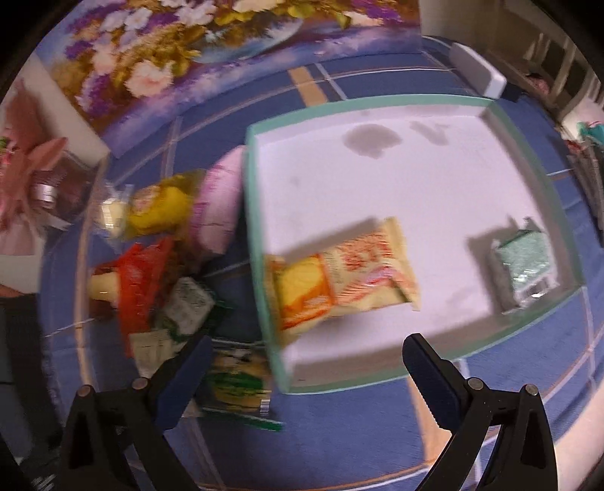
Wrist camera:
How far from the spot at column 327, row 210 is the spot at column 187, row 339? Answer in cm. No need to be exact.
15 centimetres
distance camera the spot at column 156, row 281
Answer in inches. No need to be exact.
6 inches
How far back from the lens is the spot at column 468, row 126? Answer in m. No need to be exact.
0.18 metres
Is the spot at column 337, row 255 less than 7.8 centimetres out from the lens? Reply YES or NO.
NO
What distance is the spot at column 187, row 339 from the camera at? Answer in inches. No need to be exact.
6 inches
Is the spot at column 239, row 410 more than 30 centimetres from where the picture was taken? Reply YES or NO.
NO
